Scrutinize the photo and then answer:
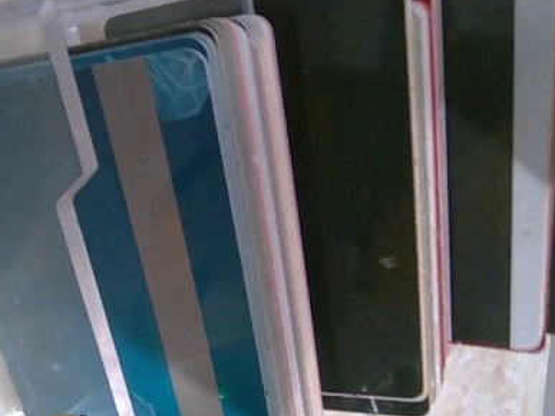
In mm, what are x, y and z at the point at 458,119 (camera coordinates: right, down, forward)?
(36, -17, 120)

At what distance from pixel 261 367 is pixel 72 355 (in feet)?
0.125

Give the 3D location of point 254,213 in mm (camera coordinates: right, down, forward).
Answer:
(-4, 1, 88)

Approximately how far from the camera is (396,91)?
99 millimetres

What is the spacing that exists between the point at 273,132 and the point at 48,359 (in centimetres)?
6.4

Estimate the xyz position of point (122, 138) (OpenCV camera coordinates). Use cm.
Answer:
(-2.4, -1.1, 8.5)

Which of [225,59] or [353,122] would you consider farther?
[353,122]

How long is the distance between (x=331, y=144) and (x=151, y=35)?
0.038 metres

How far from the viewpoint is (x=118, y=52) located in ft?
0.271

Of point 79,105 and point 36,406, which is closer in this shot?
point 79,105

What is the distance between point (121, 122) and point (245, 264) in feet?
0.096

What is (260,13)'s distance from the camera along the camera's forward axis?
0.326ft

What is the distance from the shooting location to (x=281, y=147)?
0.094 metres

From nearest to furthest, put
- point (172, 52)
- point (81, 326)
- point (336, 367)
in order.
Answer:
1. point (172, 52)
2. point (81, 326)
3. point (336, 367)

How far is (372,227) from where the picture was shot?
0.362 feet

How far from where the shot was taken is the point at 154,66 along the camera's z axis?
0.081 metres

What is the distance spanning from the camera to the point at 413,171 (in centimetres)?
10.4

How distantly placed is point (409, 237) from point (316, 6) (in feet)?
0.146

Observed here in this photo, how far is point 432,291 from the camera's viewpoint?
0.119 metres

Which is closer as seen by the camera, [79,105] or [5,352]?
[79,105]

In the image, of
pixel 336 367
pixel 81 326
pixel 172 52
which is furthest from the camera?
pixel 336 367

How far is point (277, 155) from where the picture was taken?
0.304 ft

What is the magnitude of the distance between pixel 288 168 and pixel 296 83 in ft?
0.053
